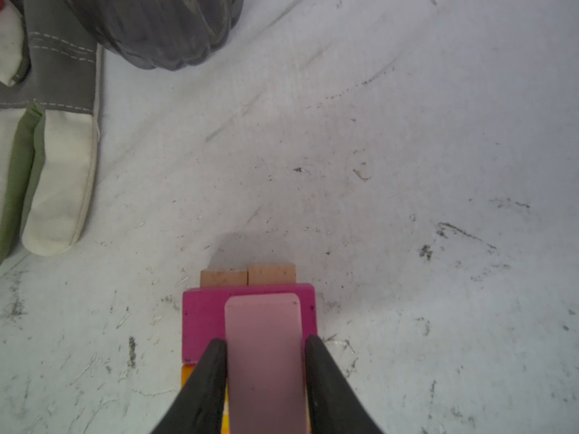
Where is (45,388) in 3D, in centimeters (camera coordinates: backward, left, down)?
(-12.2, 13.4, 8.9)

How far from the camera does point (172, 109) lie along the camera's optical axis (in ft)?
0.47

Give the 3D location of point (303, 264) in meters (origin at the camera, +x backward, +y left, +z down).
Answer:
(-0.142, -0.007, 0.025)

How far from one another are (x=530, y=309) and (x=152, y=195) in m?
0.22

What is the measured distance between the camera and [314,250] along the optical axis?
0.471 ft

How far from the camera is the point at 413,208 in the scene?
5.96 inches

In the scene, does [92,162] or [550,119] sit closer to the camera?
[92,162]

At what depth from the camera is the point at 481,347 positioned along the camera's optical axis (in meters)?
0.15

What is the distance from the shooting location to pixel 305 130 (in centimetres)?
15.1

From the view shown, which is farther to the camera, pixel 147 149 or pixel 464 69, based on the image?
pixel 464 69

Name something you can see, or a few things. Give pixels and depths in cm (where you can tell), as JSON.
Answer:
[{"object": "pale pink wooden bar", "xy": [263, 323]}, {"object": "magenta wooden block", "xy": [203, 319], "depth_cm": 10.7}]

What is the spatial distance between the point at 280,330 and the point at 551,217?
0.556 ft

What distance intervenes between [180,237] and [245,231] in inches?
1.53

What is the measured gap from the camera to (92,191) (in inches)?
5.31

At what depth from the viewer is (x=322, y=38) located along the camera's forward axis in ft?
0.52

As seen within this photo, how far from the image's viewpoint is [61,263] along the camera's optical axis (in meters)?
0.13

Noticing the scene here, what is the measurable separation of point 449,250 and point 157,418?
7.20 inches
